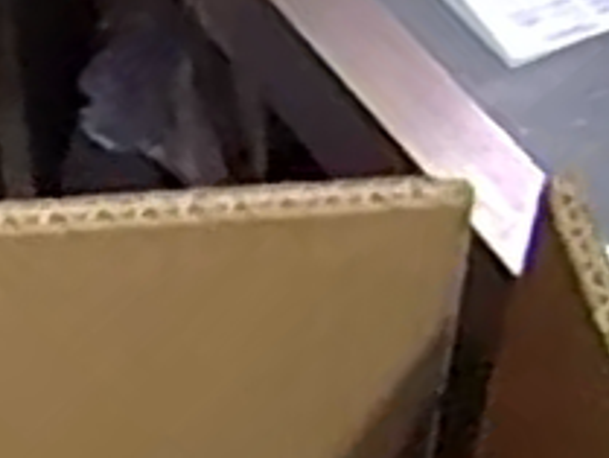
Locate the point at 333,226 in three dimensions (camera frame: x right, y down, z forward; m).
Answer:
(0.005, 0.000, 0.319)

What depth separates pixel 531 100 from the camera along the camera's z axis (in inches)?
17.84

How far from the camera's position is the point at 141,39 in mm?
616

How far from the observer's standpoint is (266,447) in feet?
1.270

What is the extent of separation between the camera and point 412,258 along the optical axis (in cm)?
32.7

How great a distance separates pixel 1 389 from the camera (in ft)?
1.117

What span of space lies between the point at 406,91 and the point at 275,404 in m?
0.103

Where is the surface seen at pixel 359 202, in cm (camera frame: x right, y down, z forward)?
(1.0, -0.5, 31.2)

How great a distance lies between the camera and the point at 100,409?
0.356 metres

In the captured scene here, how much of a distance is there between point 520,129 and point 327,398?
0.349 feet

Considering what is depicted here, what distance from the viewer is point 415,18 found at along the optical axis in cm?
47.8

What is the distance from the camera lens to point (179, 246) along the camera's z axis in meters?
0.311

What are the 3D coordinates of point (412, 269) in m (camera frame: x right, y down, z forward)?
(0.020, 0.008, 0.331)

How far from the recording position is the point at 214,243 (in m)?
0.313
